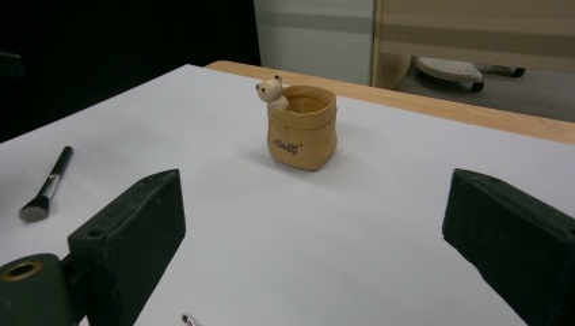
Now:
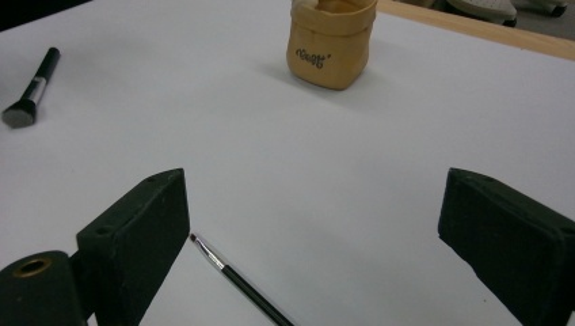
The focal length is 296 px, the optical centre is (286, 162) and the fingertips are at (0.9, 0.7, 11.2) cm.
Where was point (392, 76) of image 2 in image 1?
[359, 155]
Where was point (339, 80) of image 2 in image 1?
[312, 163]
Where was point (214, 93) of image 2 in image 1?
[206, 179]
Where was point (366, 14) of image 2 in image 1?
[328, 111]
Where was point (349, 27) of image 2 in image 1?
[314, 123]
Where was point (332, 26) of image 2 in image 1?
[301, 123]
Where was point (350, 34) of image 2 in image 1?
[316, 127]
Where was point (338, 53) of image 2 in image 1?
[308, 142]
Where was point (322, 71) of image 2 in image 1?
[297, 156]
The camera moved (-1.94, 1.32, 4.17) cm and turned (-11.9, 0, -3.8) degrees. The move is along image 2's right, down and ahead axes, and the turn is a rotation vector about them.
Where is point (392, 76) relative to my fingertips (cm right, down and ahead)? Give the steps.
Match in image 1: (359, 155)
Lens distortion: small
Without the rotation = (359, 155) rotated by (11.9, 0, 3.8) degrees = (363, 97)
Disparity in x = 363 − 392 = -29 px
Pixels from centre = 363 − 286 = 77 px
Depth = (focal length × move right − pixels from centre × move ahead) / disparity = (296 × (-1.94) − 77 × 4.17) / (-29) = (-574.24 − 321.09) / (-29) = -895.33 / (-29) = 30.9 cm
Right of the camera = (x − centre x) × depth / focal length = (392 − 286) × 30.9 / 296 = 11.1 cm
Down from the camera = (y − centre y) × depth / focal length = (76 − 162) × 30.9 / 296 = -9.0 cm
Offset = (right, down, depth) − fingertips = (11.1, -9.0, 30.9) − (0.9, 0.7, 11.2) = (10.2, -9.7, 19.7) cm
Would closing now pinch that exact spot? no
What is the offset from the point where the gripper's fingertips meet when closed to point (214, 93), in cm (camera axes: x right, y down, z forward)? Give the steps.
Match in image 1: (206, 179)
Lens distortion: small
Without the rotation = (206, 179) rotated by (11.9, 0, 3.8) degrees = (206, 112)
Disparity in y = 112 − 93 = 19 px
Pixels from centre = 112 − 162 = -50 px
Depth = (focal length × move down − pixels from centre × move ahead) / disparity = (296 × 1.32 − (-50) × 4.17) / 19 = (390.72 − (-208.5)) / 19 = 599.22 / 19 = 31.5 cm
Right of the camera = (x − centre x) × depth / focal length = (214 − 286) × 31.5 / 296 = -7.7 cm
Down from the camera = (y − centre y) × depth / focal length = (93 − 162) × 31.5 / 296 = -7.3 cm
Offset = (right, down, depth) − fingertips = (-7.7, -7.3, 31.5) − (0.9, 0.7, 11.2) = (-8.6, -8.0, 20.3) cm
Would closing now pinch that exact spot? no
